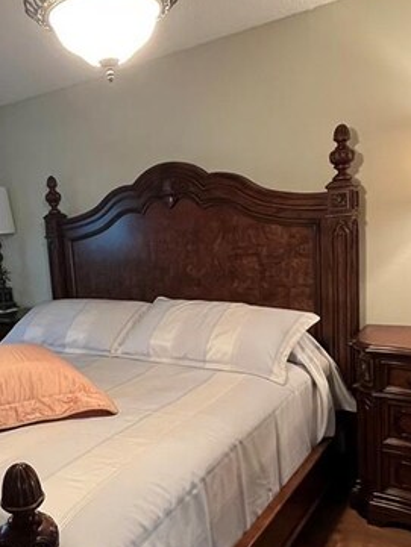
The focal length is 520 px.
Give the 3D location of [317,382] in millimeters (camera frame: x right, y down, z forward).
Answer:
(457, 486, 2351)

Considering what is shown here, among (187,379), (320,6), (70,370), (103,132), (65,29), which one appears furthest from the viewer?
(103,132)

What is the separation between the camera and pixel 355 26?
2.64 meters

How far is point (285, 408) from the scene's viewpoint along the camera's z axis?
2.03m

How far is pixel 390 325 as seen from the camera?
8.74 ft

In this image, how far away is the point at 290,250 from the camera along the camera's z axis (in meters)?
2.75

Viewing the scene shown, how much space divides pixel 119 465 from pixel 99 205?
7.18 feet

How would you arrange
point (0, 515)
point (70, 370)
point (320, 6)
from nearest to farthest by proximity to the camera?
point (0, 515) < point (70, 370) < point (320, 6)

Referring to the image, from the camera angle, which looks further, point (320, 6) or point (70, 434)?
point (320, 6)

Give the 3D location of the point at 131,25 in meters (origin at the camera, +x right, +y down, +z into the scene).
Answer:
(-0.20, -0.60, 1.31)

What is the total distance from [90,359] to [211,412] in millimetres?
995

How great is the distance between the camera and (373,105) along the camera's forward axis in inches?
104

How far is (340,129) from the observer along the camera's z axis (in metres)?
2.57

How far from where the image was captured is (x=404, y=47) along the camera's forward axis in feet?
8.40

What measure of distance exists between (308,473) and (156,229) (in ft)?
5.14

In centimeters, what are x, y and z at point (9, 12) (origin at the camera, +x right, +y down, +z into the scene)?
(-87, -112, 223)

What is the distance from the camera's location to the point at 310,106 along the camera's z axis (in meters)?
2.75

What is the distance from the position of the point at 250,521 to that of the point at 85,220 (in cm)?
217

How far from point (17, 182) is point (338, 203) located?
228 centimetres

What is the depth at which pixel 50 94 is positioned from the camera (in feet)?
11.4

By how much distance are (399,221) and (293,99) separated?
2.60 ft

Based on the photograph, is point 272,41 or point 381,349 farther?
point 272,41
